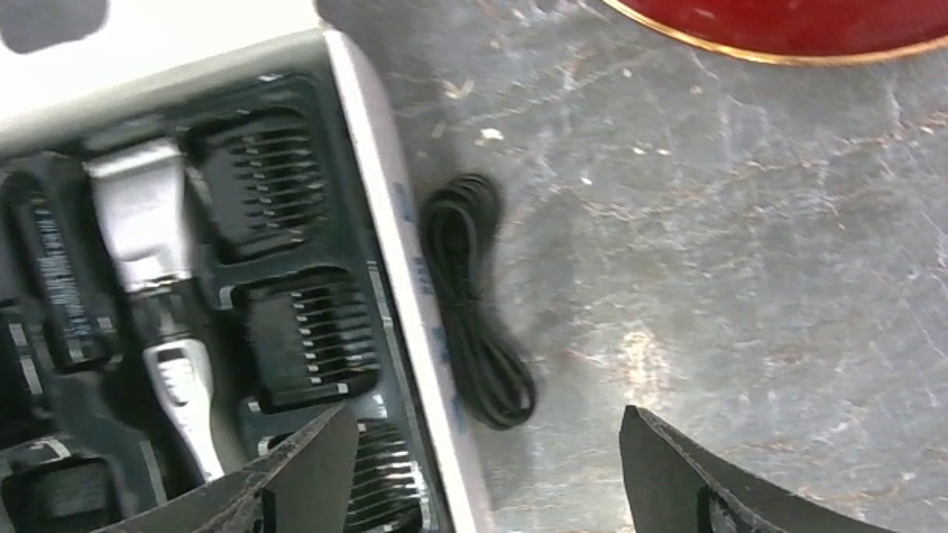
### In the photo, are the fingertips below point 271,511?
No.

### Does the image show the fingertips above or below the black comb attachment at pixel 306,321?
Below.

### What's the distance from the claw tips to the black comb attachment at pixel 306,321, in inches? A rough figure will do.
4 inches.

